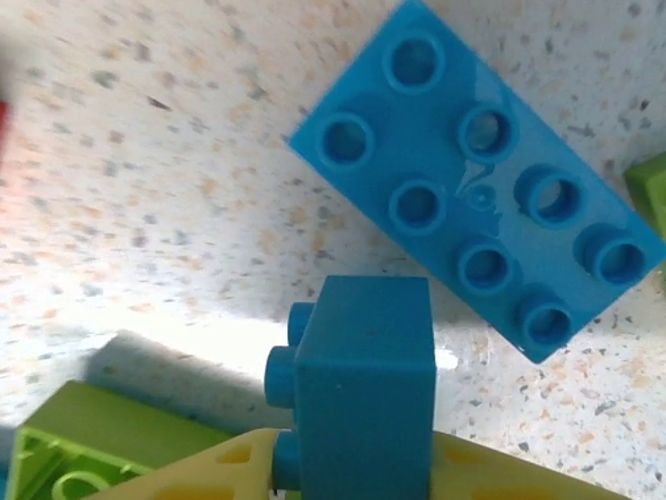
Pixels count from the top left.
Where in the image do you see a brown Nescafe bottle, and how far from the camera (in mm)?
No brown Nescafe bottle visible.
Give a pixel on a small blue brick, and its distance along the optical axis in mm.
(365, 393), 71mm
